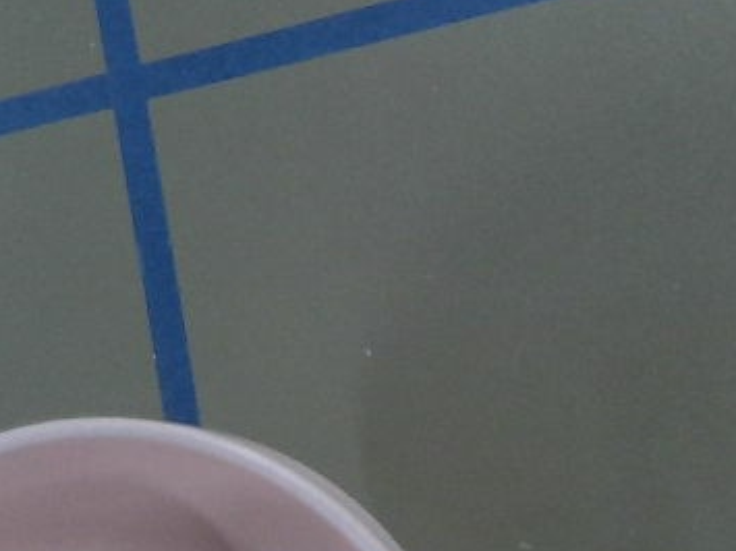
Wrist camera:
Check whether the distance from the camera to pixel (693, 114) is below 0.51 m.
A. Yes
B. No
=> A.
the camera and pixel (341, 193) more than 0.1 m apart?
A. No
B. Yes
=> B.
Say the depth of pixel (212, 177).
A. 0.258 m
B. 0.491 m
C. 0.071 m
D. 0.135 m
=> A.
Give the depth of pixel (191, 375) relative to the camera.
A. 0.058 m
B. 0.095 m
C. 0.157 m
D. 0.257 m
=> D.
